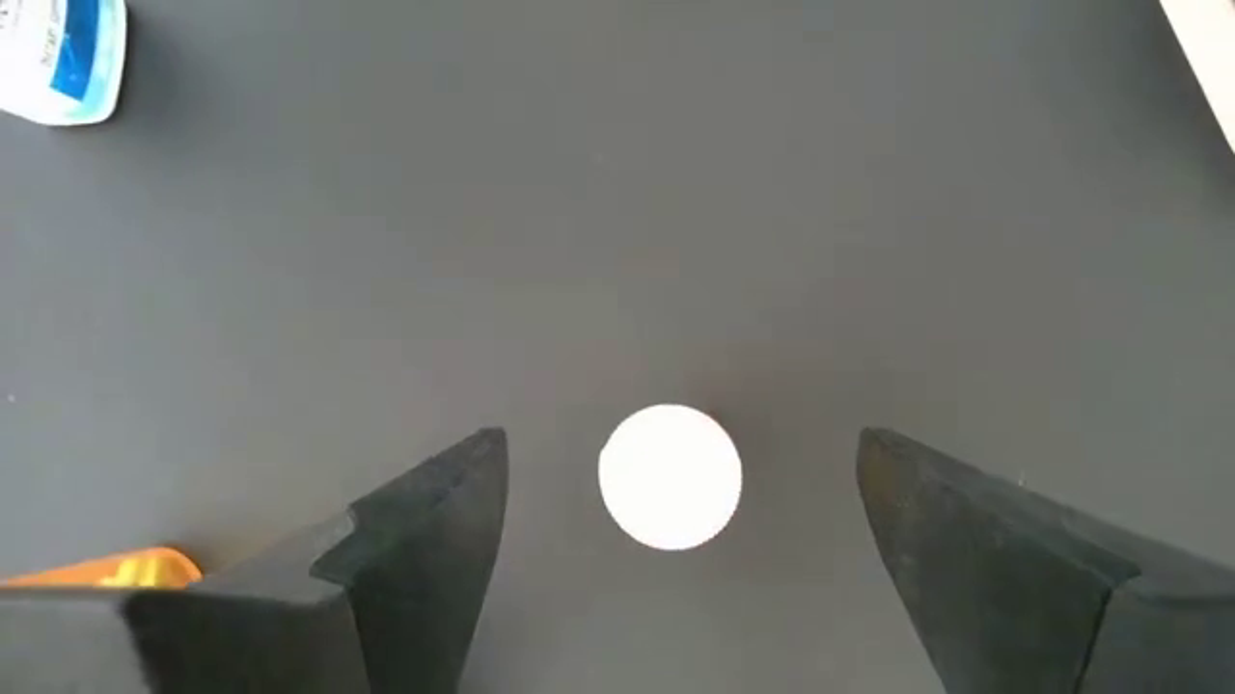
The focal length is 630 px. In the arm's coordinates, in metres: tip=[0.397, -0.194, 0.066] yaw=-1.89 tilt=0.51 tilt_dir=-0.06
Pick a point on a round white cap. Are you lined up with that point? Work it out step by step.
Round white cap: at (672, 479)
Spot straight below the gripper: (683, 461)
Gap right in the picture ≈ -0.002 m
Gap up in the picture ≈ -0.004 m
Picture right, in the arm's axes = (cos(yaw), sin(yaw)) = (cos(-1.89), sin(-1.89)) = (-0.314, -0.949)
Picture up, in the arm's axes = (-sin(yaw), cos(yaw)) = (0.949, -0.314)
Move = gap right × picture right + gap up × picture up = -0.002 × (-0.314, -0.949) + (-0.004) × (0.949, -0.314) = (-0.003, 0.003) m
Goal = tip + move = (0.397, -0.194) + (-0.003, 0.003) = (0.394, -0.191) m
Length of the move = √((-0.003)² + 0.003²) = 0.004 m
Lined up (within 0.02 m)? 0.004 < 0.02, so yes
